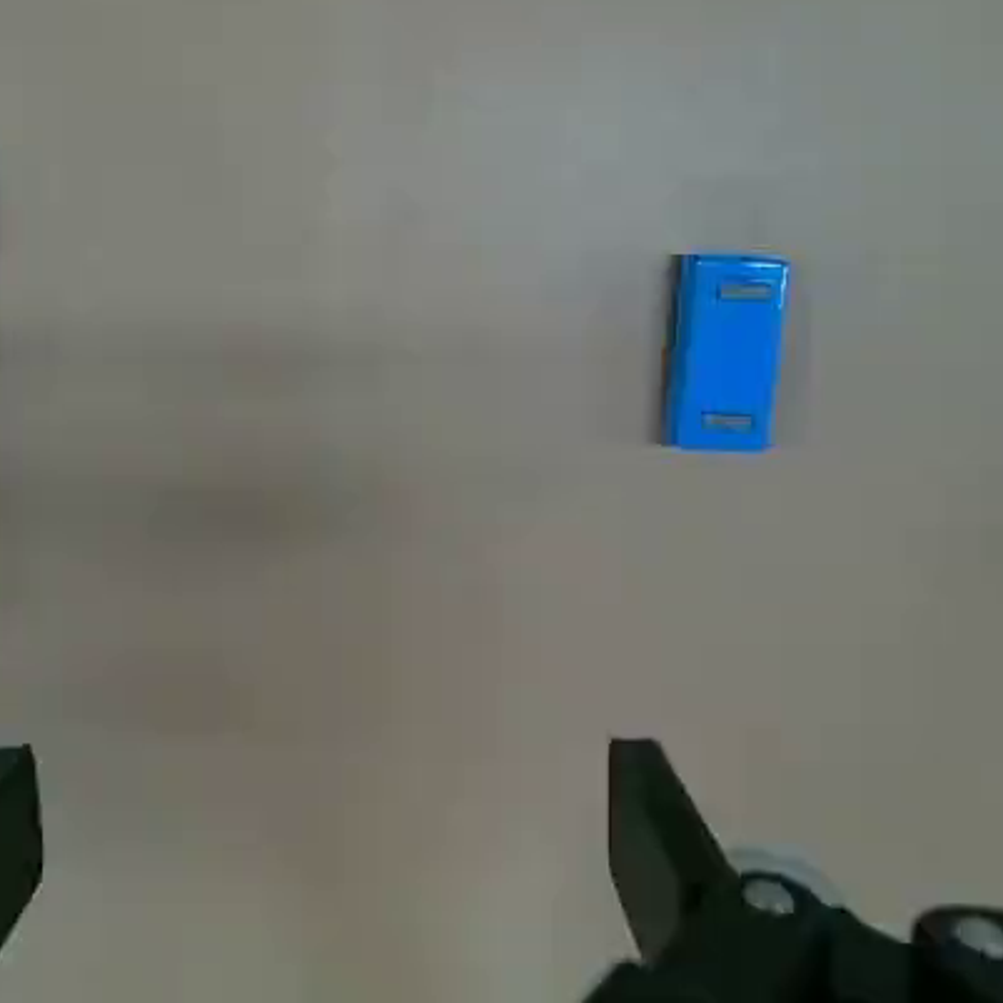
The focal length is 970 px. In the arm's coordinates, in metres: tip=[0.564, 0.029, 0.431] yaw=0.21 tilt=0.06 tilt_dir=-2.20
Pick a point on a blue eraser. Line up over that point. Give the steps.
Blue eraser: pixel (734, 293)
Where the gripper would land: (404, 390)
Offset right in the picture ≈ 0.181 m
Offset up in the picture ≈ 0.058 m
Picture right, in the arm's axes = (cos(yaw), sin(yaw)) = (cos(0.21), sin(0.21)) = (0.978, 0.208)
Picture up, in the arm's axes = (-sin(yaw), cos(yaw)) = (-0.208, 0.978)
Move = offset right × picture right + offset up × picture up = 0.181 × (0.978, 0.208) + 0.058 × (-0.208, 0.978) = (0.165, 0.094) m
Goal = tip + move = (0.564, 0.029) + (0.165, 0.094) = (0.729, 0.123) m
Length of the move = √(0.165² + 0.094²) = 0.190 m
Lined up before the move (within 0.02 m)? 0.190 ≥ 0.02, so no
